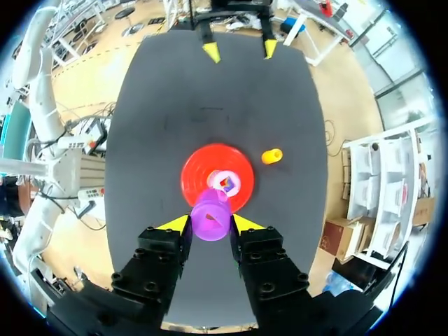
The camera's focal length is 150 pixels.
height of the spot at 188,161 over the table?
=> 1.8 centimetres
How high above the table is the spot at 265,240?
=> 28.0 centimetres
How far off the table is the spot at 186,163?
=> 1.8 centimetres
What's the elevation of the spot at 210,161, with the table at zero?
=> 2.2 centimetres
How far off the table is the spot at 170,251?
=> 28.1 centimetres
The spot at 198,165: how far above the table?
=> 2.1 centimetres
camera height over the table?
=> 35.6 centimetres
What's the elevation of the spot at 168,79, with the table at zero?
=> 0.0 centimetres
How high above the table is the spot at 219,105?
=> 0.0 centimetres
